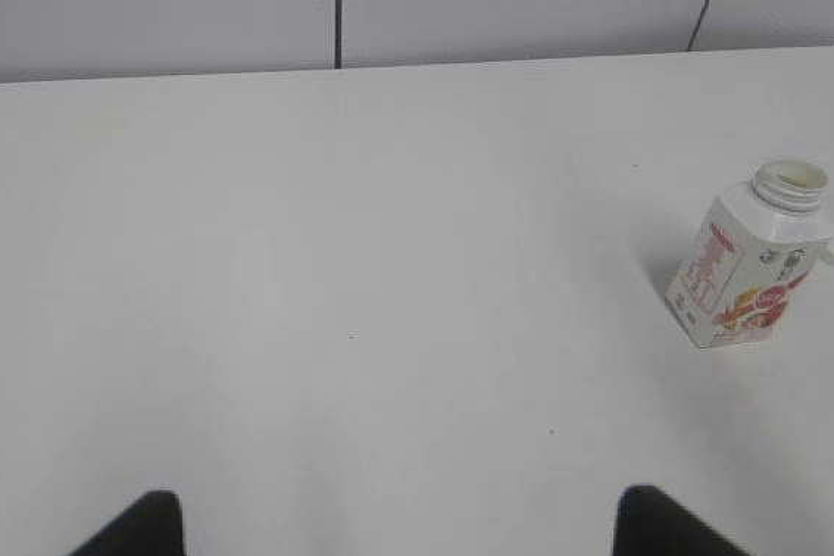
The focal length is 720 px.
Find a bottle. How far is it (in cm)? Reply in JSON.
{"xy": [767, 231], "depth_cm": 38.5}
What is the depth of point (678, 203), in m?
0.548
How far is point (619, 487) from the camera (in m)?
0.381
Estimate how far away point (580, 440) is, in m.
0.400
